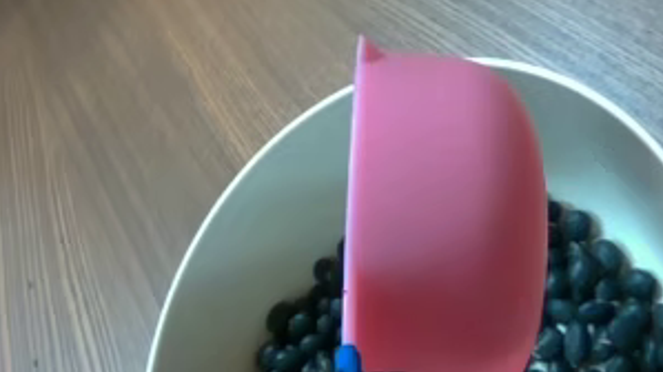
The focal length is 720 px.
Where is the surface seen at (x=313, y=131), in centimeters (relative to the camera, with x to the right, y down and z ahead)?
(-0.6, -1.8, 23.6)

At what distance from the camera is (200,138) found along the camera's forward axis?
1.448ft

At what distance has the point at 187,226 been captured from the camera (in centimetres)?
41.5

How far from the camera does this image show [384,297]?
0.12 meters

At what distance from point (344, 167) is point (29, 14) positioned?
0.57 metres

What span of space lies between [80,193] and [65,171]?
3.7 cm

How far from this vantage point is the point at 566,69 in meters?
0.30

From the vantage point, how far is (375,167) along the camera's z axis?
0.12 metres

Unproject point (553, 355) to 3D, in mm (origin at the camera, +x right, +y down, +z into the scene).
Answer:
(67, 51, 217)

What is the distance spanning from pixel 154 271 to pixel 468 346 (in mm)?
324

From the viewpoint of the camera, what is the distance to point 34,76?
63.3 cm

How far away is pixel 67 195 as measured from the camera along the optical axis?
0.51 metres

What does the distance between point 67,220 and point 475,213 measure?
0.43 metres

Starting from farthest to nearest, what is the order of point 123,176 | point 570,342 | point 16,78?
point 16,78 → point 123,176 → point 570,342

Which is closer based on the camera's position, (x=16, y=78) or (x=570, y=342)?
(x=570, y=342)

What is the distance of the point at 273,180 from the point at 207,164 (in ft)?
0.63

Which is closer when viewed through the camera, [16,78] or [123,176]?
[123,176]

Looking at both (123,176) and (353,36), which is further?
(123,176)

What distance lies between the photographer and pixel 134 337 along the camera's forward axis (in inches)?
16.01

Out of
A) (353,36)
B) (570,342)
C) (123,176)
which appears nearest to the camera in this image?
(570,342)

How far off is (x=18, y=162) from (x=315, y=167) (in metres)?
0.42

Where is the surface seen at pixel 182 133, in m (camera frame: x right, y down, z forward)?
(-0.093, -0.033, 0.456)

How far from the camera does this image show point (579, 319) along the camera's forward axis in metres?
0.21
